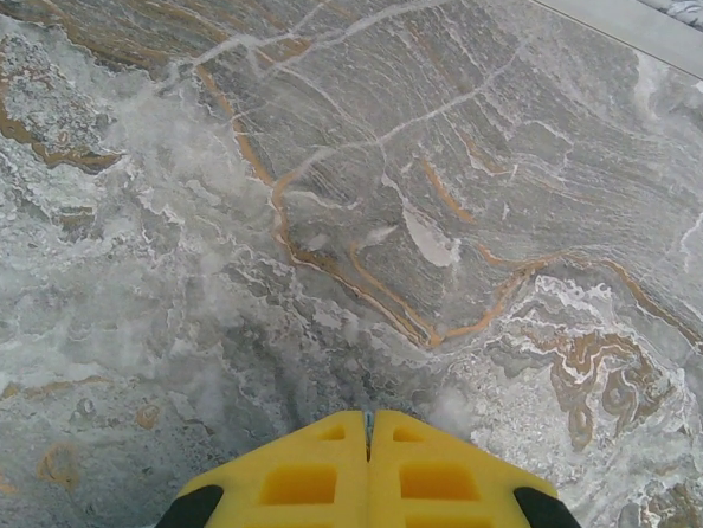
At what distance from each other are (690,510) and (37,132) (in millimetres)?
295

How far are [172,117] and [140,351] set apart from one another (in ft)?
0.273

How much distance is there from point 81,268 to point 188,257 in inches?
1.44

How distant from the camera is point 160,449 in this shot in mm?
166

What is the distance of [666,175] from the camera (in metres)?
0.187

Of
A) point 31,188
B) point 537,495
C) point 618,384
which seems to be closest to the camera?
point 537,495

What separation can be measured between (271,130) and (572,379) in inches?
5.98

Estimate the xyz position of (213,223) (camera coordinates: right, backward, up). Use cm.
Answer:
(-4.9, -16.7, 1.5)

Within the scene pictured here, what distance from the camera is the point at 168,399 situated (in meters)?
0.166

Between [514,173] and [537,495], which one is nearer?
[537,495]

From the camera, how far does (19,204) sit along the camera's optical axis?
0.159 meters

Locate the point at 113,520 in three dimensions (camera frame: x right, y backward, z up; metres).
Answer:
(-0.085, -0.165, -0.091)

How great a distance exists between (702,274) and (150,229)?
220mm

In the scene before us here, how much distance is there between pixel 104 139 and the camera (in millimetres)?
162

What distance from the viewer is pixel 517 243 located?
180mm

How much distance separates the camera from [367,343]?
0.174 m

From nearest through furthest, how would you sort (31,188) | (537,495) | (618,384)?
1. (537,495)
2. (31,188)
3. (618,384)

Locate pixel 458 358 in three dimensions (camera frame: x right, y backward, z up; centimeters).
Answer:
(4.1, -17.9, -3.6)

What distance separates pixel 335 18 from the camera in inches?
6.70

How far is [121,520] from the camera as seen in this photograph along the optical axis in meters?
0.165

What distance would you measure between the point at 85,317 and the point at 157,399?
38 mm

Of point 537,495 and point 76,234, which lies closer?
point 537,495
